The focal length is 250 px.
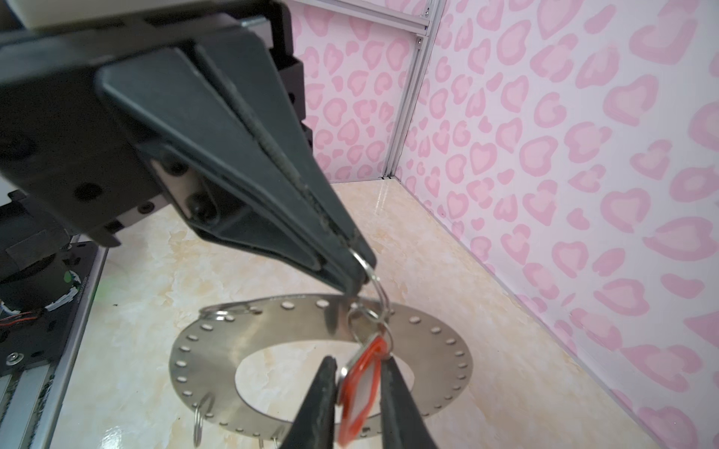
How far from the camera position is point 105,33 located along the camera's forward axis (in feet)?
0.23

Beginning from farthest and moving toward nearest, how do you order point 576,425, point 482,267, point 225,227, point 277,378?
point 482,267 > point 576,425 > point 277,378 > point 225,227

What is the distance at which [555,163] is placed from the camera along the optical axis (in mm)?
473

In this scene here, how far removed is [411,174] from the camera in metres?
0.82

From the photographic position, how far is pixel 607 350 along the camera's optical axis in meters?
0.44

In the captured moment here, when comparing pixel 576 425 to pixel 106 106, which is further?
pixel 576 425

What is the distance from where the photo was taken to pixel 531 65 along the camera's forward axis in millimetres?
489

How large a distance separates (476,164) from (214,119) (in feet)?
2.13

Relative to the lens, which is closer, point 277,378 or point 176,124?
point 176,124

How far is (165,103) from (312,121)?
2.269ft

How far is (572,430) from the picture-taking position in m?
0.36

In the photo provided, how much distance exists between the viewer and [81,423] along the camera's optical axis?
10.61 inches

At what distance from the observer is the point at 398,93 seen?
76.5 centimetres

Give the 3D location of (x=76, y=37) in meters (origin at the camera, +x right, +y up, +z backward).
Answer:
(-0.074, 0.046, -0.066)

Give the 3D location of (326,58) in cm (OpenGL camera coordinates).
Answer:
(-7.7, 39.1, -63.0)

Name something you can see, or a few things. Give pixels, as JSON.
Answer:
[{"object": "red tag", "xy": [363, 390]}, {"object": "hanging keyring", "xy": [218, 312]}]

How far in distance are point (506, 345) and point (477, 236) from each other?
0.852ft

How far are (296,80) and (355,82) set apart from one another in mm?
652
